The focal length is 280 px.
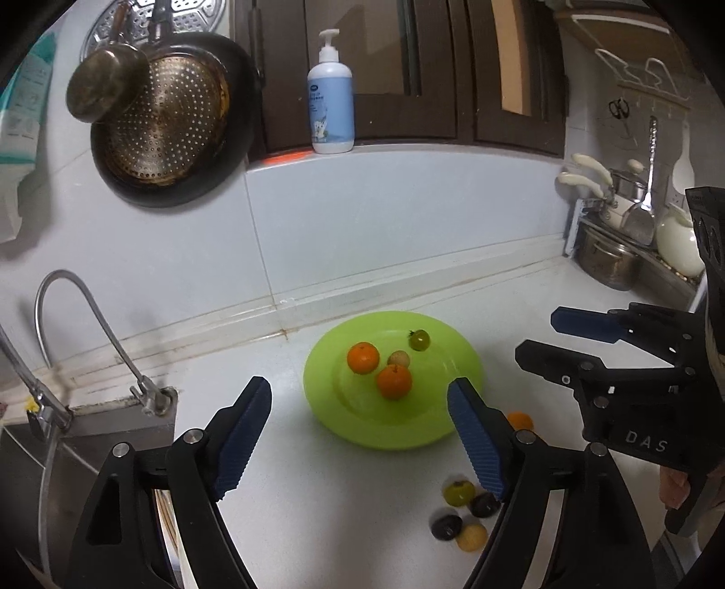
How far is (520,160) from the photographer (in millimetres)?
414

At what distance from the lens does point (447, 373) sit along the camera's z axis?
0.334m

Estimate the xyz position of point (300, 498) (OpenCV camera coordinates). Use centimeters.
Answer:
(-5.8, 18.7, 22.3)

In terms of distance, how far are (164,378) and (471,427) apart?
44.5cm

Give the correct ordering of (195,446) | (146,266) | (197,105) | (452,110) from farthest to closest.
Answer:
(452,110) > (146,266) > (197,105) > (195,446)

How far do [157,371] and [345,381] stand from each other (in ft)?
1.044

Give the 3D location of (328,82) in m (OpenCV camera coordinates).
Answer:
(-0.039, -0.282, 0.264)

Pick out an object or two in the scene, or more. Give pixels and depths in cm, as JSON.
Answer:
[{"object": "plate", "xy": [317, 385], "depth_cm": 32.0}]

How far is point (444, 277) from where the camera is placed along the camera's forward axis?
19.16 inches

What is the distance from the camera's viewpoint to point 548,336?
37.5 cm

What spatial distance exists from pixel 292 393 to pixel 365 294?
197mm

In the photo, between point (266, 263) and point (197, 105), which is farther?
point (266, 263)

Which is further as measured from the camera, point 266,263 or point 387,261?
point 387,261

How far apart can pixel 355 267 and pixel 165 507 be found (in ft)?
1.408

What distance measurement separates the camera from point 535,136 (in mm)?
465

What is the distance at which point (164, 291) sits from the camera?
1.093ft

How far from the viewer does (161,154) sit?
209 mm

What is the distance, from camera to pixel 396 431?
0.270 m
